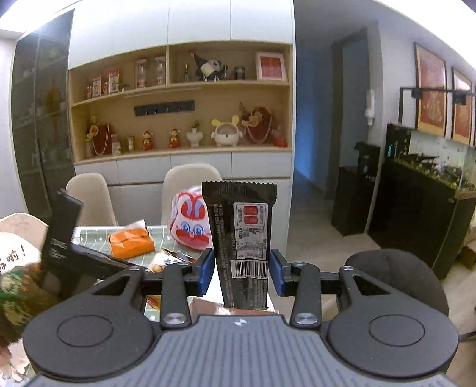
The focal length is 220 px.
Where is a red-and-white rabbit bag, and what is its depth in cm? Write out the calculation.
Location: (189, 229)
Edge pixels: (183, 190), (192, 248)
Apparent size = √((192 - 183)² + (248 - 190)²) = 59 px
Physical size ≈ 20.0 cm
Depth = focal length × physical size / apparent size = 220 × 20.0 / 59 = 74.6 cm
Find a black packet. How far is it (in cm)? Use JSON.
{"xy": [240, 208], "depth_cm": 11.8}
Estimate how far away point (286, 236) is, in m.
1.768
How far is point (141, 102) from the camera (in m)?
1.533
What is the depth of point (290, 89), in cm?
137.2
